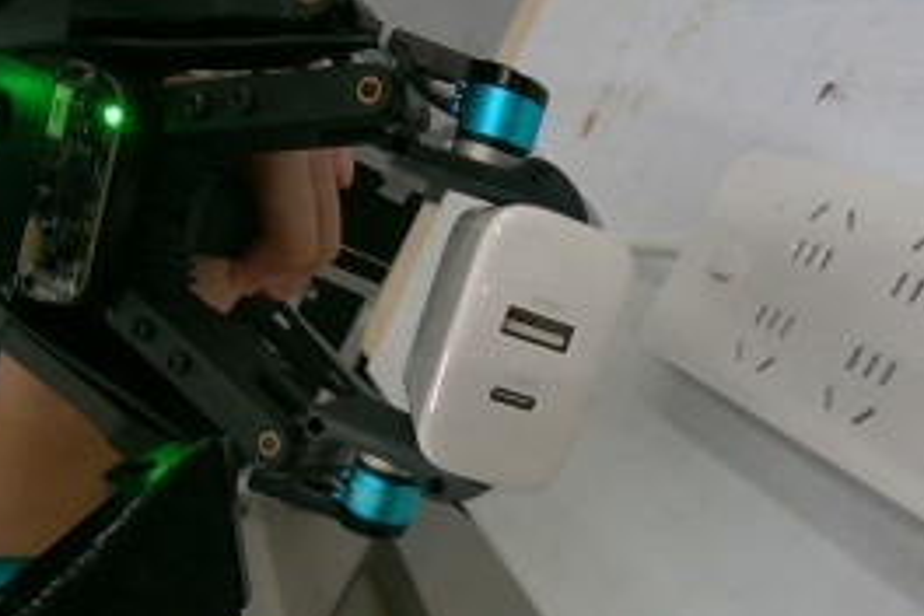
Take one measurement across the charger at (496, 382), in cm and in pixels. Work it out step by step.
Physical size ≈ 4.7 cm
Edge pixels: (463, 478), (557, 214)
Apparent size = √((557 - 463)² + (478 - 214)²) = 280 px
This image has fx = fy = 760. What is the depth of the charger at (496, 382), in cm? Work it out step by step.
Distance from the camera = focal length × physical size / apparent size = 760 × 4.7 / 280 = 12.8 cm
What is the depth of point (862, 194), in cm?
24.7
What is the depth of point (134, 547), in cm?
7.4
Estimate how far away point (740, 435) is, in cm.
29.3
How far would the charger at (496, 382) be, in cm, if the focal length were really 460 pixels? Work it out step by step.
Distance from the camera = focal length × physical size / apparent size = 460 × 4.7 / 280 = 7.7 cm
